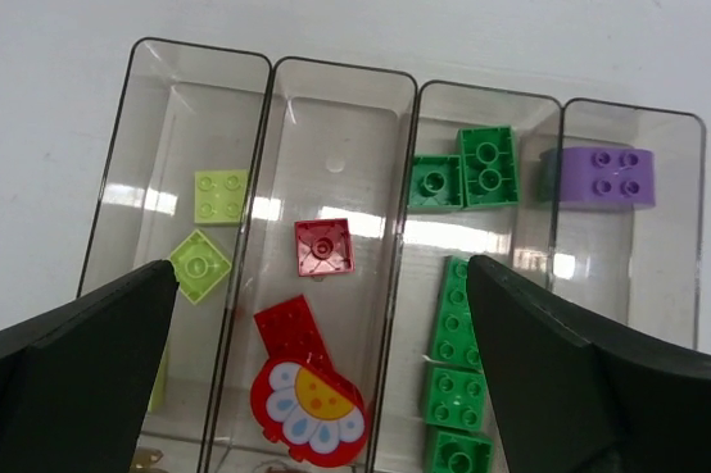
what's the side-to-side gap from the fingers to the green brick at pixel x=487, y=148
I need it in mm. right by 96
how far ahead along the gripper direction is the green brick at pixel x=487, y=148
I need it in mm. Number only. 142
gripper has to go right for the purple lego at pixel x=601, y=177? yes
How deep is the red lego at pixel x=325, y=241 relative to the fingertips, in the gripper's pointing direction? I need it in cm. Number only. 9.9
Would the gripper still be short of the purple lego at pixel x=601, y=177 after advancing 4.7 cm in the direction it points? yes
